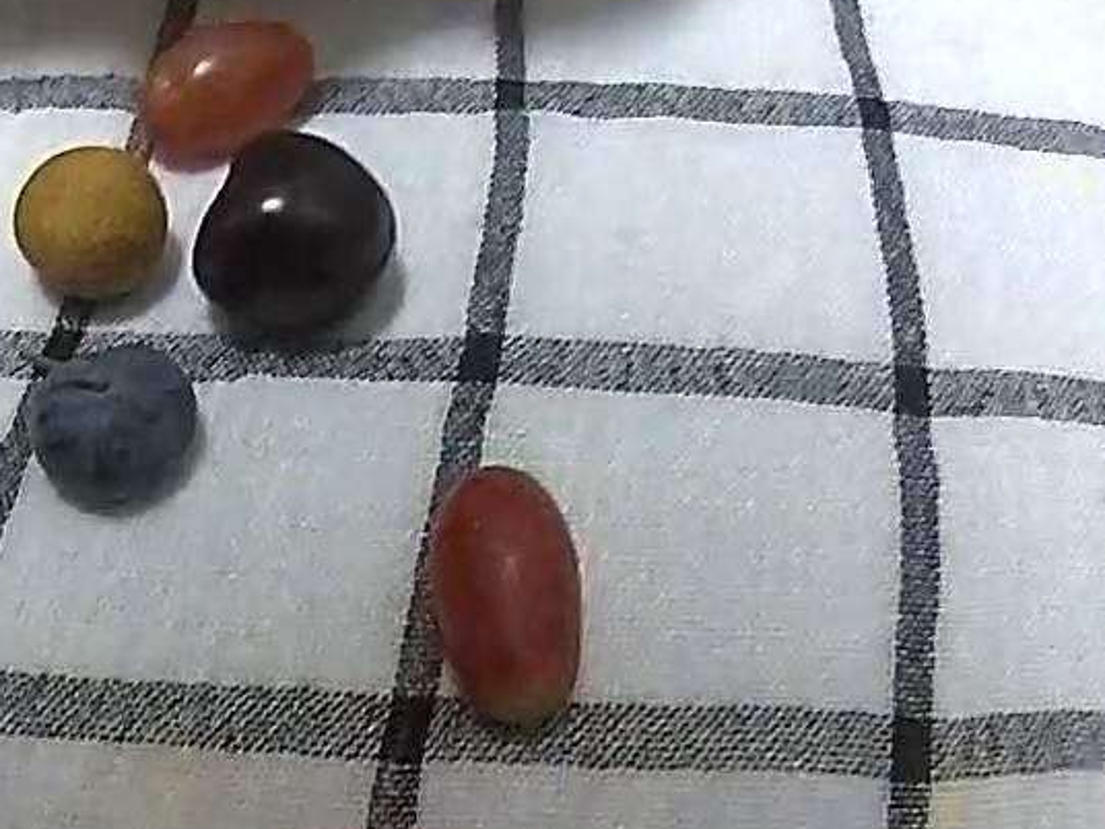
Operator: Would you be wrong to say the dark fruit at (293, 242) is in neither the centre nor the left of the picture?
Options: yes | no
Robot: yes
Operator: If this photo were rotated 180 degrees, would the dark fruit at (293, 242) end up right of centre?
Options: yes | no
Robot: yes
